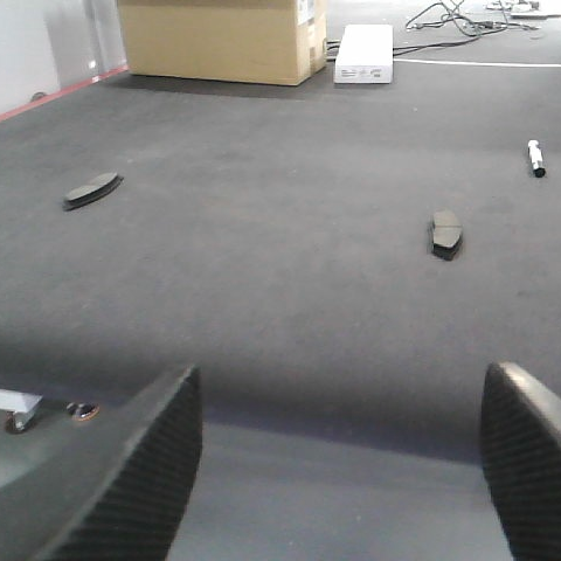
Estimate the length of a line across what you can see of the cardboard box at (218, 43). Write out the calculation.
Physical size ~ 49.8 cm
Edge pixels: (124, 43), (325, 43)
Size in pixels = 325 - 124 = 201 px
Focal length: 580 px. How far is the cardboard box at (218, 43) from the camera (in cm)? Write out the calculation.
Depth = focal length * physical size / size in pixels = 580 * 49.8 / 201 = 143.7 cm
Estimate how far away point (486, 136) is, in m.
1.055
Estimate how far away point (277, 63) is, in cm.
136.7
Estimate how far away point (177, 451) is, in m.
0.104
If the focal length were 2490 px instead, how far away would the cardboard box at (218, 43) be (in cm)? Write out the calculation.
Depth = focal length * physical size / size in pixels = 2490 * 49.8 / 201 = 616.9 cm
